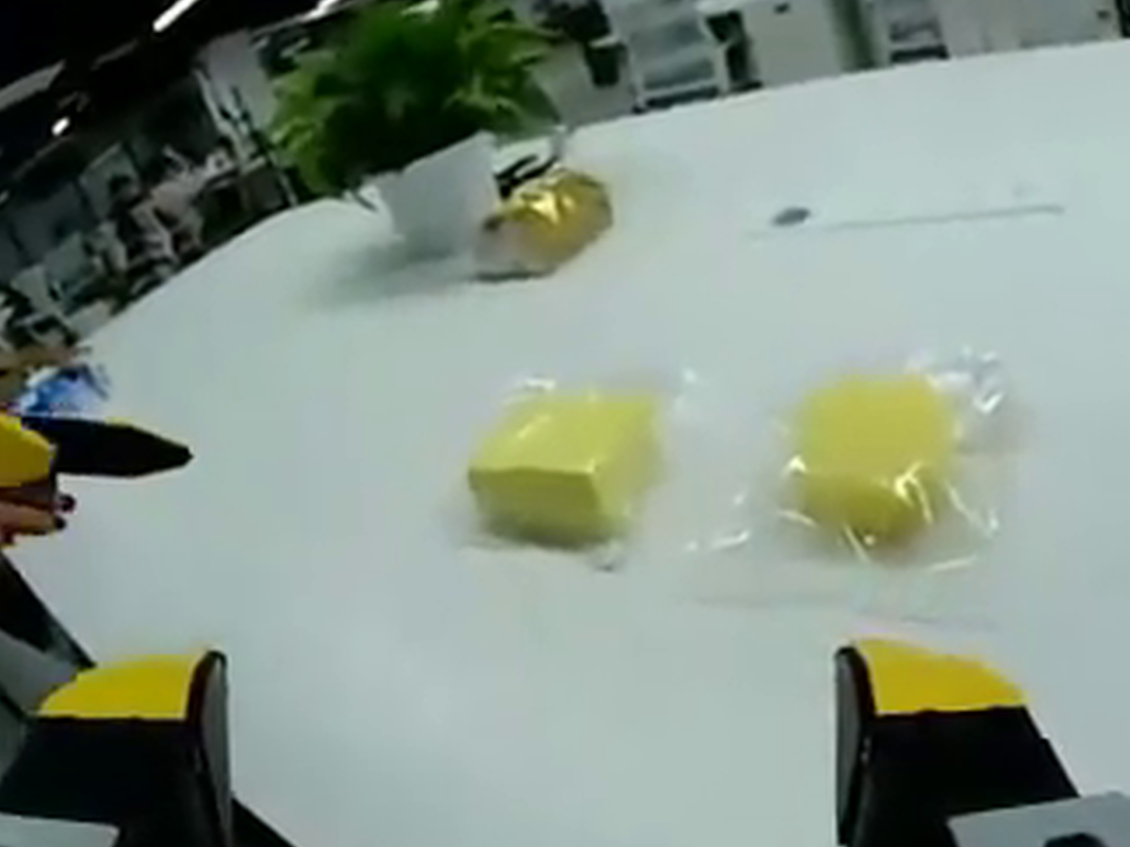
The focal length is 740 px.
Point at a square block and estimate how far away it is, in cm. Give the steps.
Position in the image: (561, 456)
Opposite edges: (470, 469), (655, 469)
Apparent size = 655 - 470 = 185 px
True size ≈ 9.9 cm
Distance = focal length · true size / apparent size = 740 · 9.9 / 185 = 39.6 cm
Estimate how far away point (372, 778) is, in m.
0.27
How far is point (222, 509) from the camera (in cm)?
55.1
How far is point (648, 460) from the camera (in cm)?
39.4
